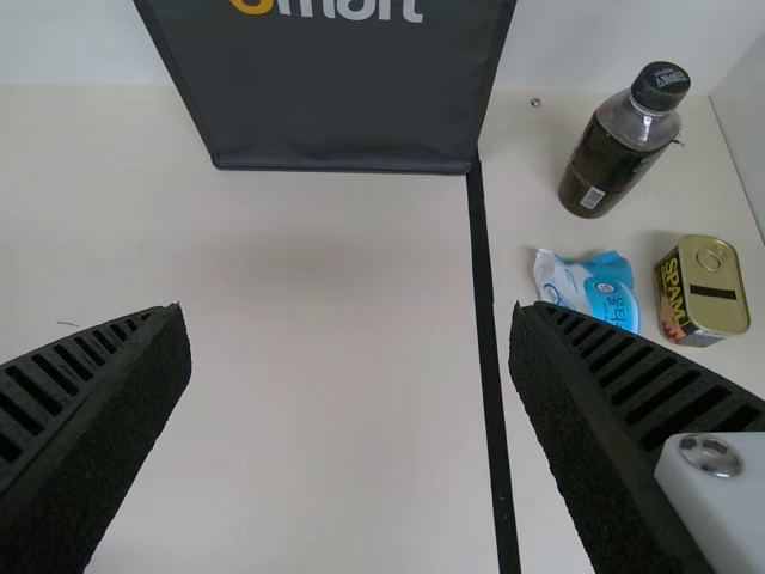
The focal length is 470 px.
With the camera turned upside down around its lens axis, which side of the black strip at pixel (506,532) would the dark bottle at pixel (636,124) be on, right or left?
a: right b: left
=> b: left
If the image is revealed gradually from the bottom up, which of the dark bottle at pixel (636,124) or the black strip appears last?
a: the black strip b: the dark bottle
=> b: the dark bottle
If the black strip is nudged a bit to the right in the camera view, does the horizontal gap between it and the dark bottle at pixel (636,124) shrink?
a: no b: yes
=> b: yes
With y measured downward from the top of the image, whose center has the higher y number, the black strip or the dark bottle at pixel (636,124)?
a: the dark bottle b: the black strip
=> b: the black strip
